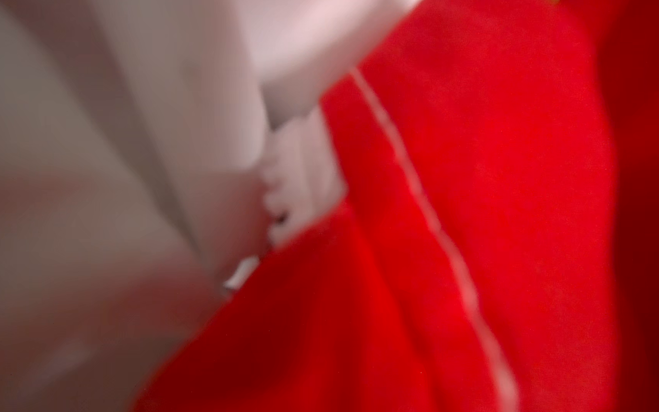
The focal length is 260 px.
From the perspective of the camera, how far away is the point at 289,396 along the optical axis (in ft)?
0.261

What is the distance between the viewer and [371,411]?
8.4 centimetres

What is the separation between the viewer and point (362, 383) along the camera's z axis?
85 mm

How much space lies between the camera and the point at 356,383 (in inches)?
3.33

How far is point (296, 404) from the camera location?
65 millimetres

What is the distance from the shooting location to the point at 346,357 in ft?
0.286
